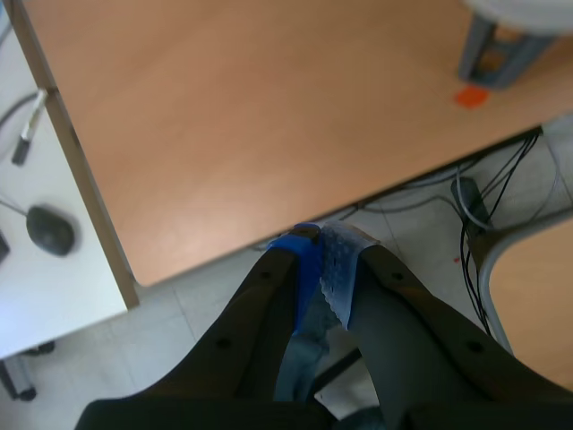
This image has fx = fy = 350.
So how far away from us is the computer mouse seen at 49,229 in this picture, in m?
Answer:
0.529 metres
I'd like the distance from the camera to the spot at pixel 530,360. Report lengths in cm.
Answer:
33.1 centimetres
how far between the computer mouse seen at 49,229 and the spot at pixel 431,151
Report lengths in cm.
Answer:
54.2 centimetres
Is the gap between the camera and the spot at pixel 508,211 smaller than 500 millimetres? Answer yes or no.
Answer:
No
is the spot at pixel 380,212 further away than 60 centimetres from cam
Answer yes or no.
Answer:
Yes
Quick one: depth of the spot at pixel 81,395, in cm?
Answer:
171.4 centimetres
